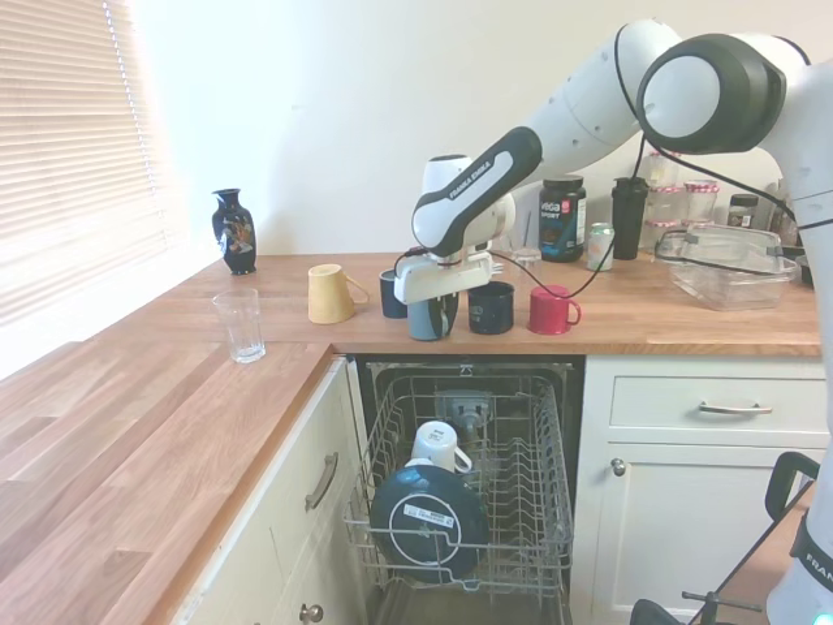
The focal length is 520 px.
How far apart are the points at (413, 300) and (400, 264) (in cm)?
7.2
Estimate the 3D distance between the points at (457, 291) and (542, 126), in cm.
41.3
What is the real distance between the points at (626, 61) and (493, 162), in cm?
18.9
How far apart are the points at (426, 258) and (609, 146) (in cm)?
39.4
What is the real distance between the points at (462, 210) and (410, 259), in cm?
21.5
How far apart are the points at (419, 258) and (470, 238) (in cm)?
16.3
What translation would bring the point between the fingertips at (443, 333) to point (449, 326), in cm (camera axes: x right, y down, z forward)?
1.2, -1.6, -1.5
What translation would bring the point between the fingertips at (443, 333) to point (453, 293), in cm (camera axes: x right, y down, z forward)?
1.8, -8.0, -4.5
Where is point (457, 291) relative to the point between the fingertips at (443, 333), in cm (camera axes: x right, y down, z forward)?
2.5, -8.5, -4.3
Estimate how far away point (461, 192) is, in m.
0.724
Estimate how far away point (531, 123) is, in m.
0.651
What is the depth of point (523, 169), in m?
0.656
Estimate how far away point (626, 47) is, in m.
0.556
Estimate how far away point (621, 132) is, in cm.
60.9
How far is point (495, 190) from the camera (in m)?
0.688
